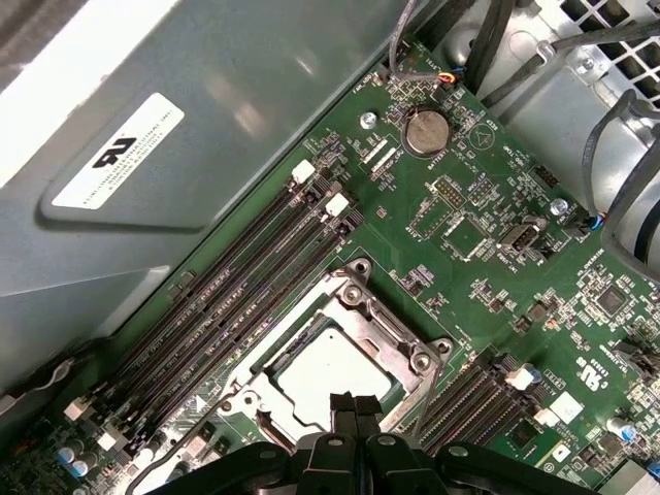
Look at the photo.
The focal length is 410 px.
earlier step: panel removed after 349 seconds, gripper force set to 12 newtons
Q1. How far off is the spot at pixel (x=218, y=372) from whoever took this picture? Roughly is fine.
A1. ~20 centimeters

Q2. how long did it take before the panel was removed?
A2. 349 seconds

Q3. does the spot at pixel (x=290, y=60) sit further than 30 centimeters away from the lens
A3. nope

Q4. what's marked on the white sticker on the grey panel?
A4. it has a bold black logo that looks like a backwards r joined to a u, with small lines of print next to it.

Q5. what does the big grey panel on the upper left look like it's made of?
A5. it looks like sheet metal.

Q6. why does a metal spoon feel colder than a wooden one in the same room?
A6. metal conducts heat away from your hand faster than wood does.

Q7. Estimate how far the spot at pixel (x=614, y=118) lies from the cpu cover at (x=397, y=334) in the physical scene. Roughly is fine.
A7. ~16 centimeters

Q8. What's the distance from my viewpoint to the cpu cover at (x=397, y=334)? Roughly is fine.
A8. ~19 centimeters

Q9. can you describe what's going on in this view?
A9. the camera is looking down into an opened computer case with a green circuit board inside. there's a square processor socket with long dark memory slots on both sides, plus some cables and a grey panel with a white label. a dark gripper reaches in from the bottom edge, over the socket.

